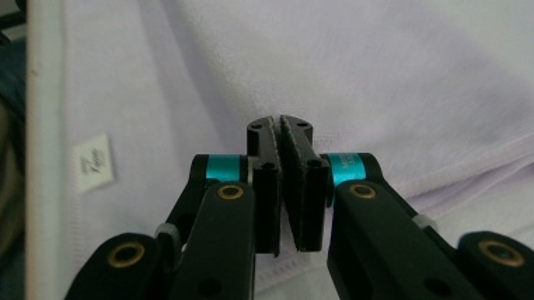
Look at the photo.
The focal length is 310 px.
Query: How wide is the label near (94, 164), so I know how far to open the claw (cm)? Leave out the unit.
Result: 2.0
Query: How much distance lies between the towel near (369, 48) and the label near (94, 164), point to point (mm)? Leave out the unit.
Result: 172
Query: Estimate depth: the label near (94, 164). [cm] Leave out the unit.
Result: 16.1
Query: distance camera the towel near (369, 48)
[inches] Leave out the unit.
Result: 7.3
